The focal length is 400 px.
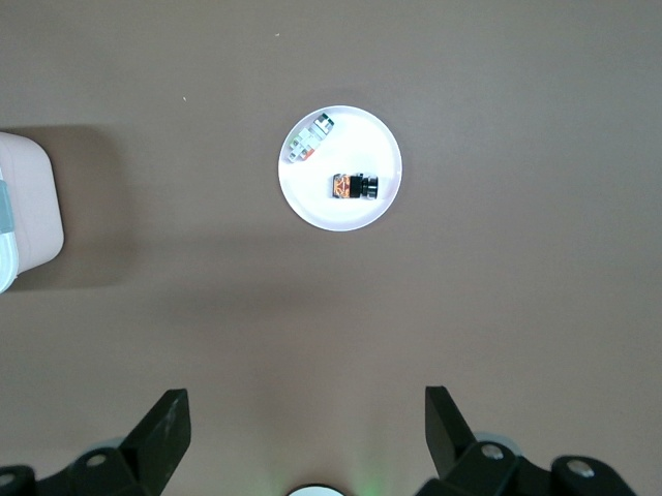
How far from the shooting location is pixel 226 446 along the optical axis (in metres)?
0.71

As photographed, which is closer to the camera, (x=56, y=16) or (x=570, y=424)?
(x=56, y=16)

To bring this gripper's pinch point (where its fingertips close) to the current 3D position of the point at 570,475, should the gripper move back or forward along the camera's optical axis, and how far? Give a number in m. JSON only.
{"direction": "back", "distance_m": 0.071}

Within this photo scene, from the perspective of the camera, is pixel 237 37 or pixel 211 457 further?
pixel 211 457

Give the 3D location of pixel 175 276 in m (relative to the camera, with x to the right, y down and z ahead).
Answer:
(-0.257, 0.044, 0.651)

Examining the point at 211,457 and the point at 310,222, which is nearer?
the point at 310,222

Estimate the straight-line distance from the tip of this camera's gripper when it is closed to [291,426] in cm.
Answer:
59.3

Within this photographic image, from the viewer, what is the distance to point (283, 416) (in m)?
0.69

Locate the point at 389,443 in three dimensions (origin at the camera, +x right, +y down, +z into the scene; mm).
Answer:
(99, 342, 700)

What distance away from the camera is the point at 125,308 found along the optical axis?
2.177 ft

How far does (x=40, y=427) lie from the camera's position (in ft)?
2.33

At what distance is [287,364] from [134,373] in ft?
0.87

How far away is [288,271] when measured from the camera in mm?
645

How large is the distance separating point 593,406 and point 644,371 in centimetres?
10.2

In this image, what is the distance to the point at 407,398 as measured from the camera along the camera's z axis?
0.68 meters

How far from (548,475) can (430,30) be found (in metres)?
0.61

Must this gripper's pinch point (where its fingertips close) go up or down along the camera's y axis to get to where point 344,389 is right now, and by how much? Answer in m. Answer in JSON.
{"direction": "down", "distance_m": 0.178}

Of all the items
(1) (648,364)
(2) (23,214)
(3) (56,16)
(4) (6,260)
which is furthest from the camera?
(1) (648,364)

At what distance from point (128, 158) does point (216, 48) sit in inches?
8.49

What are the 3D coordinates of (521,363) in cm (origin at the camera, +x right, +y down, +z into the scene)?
(31.6, 19.1, 66.6)

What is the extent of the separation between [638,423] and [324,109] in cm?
74.4

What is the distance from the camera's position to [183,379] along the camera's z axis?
685 millimetres

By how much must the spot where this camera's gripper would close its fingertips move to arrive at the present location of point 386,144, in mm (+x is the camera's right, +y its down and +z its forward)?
(90, -217, 434)

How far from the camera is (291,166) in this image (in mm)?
606

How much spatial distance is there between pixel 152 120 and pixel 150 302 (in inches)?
11.45

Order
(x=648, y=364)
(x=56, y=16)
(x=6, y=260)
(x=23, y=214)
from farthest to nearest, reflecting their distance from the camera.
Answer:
1. (x=648, y=364)
2. (x=56, y=16)
3. (x=23, y=214)
4. (x=6, y=260)

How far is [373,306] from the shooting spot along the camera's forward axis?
2.143 feet
